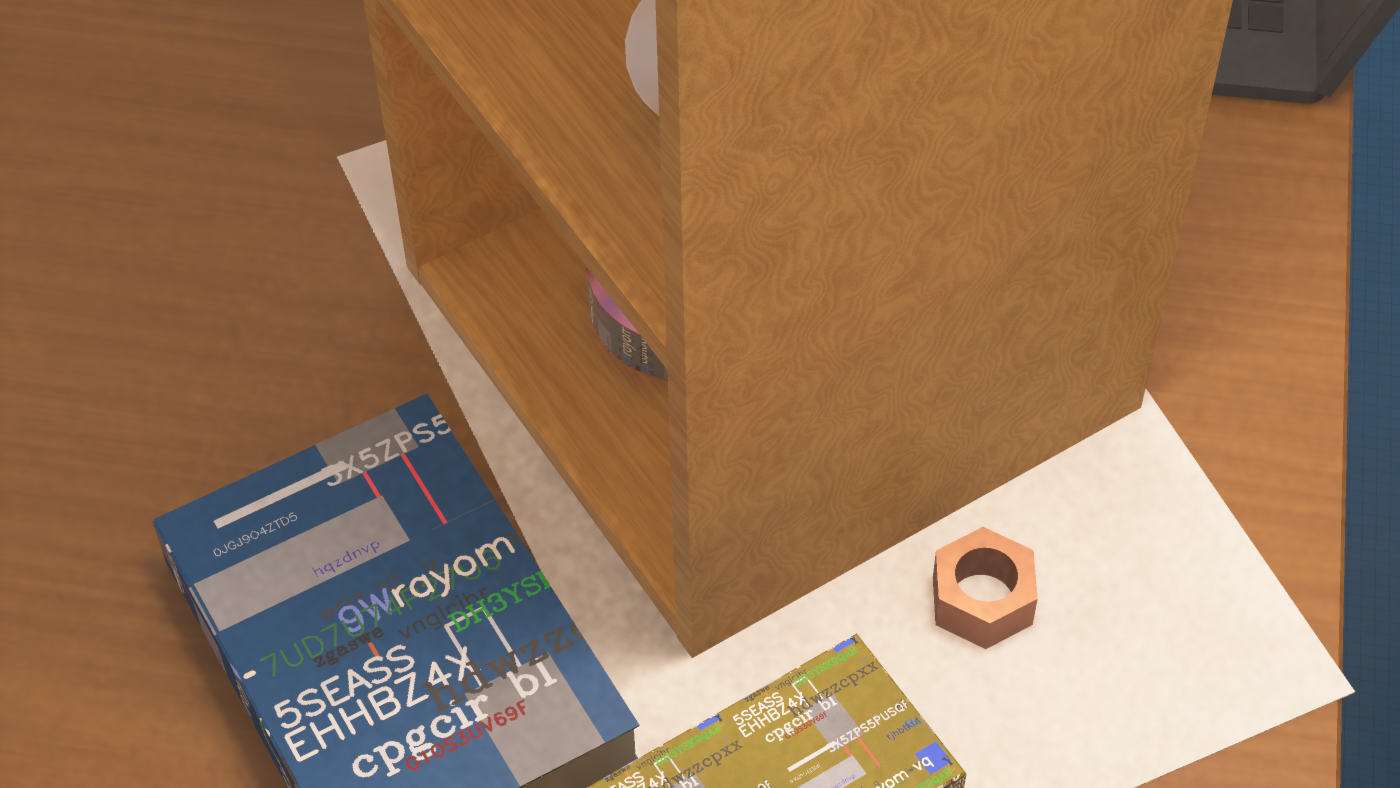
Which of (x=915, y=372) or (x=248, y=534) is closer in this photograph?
(x=915, y=372)

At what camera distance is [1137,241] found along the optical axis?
96.9 cm

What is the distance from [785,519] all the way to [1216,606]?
18.4cm

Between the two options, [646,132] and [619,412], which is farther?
[619,412]

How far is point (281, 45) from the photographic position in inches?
47.43

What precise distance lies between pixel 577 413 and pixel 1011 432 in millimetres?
179

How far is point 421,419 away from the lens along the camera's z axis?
3.407 feet

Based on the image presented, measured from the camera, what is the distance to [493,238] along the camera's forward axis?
3.673ft

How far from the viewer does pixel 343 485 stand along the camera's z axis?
1020mm

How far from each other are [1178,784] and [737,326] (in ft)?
0.887

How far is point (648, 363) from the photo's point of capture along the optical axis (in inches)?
41.86

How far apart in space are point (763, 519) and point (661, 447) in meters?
0.105

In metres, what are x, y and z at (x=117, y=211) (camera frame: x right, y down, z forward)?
(-0.260, -0.081, 1.147)

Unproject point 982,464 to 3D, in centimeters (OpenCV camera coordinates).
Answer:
(11.3, 2.8, 103.1)

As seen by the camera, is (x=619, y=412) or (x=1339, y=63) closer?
(x=619, y=412)

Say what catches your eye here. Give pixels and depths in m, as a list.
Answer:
- book (393, 620): 0.984 m

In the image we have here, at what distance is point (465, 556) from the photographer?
3.281ft

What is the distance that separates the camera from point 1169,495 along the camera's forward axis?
1.052 meters
